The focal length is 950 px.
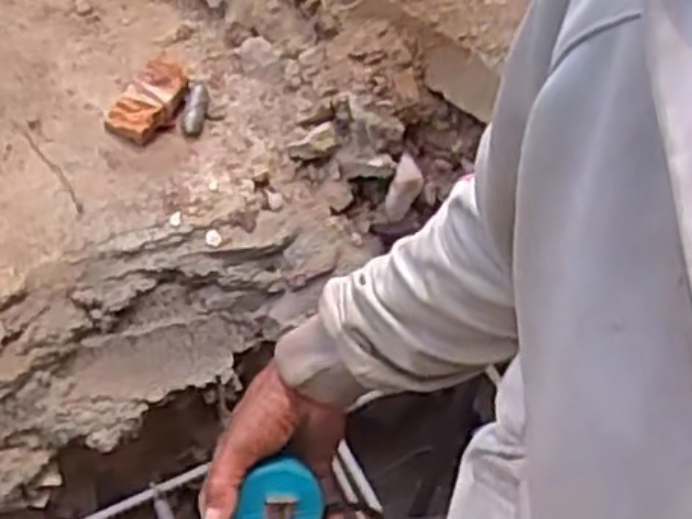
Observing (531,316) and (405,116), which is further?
(405,116)

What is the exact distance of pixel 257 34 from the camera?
3.801ft

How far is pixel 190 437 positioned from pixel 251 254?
265 mm

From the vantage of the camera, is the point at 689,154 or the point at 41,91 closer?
the point at 689,154

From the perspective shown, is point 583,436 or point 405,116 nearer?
point 583,436

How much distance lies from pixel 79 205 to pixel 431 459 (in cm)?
71.6

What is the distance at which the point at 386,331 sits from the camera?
60.8 centimetres

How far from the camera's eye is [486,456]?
550mm

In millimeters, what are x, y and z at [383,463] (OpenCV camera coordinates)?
(56, 307, 1456)

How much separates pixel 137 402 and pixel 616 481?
812 mm

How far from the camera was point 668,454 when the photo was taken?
0.271 metres

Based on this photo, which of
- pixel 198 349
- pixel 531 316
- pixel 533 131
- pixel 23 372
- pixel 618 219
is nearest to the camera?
pixel 618 219

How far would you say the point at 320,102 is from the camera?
1.116m

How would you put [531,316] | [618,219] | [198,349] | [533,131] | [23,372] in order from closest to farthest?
[618,219] → [533,131] → [531,316] → [23,372] → [198,349]

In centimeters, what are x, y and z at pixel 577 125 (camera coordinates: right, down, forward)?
(6.8, -4.0, 28.1)

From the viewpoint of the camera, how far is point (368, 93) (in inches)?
42.47

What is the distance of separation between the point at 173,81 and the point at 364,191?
26.6 cm

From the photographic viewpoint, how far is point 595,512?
12.49 inches

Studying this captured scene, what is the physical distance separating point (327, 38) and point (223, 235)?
10.66 inches

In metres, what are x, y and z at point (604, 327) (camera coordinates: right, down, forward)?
(0.077, 0.020, 0.287)

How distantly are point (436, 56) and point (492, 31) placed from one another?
68mm

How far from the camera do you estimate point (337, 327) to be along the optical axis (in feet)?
2.072

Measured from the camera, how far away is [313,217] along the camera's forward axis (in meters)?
1.118
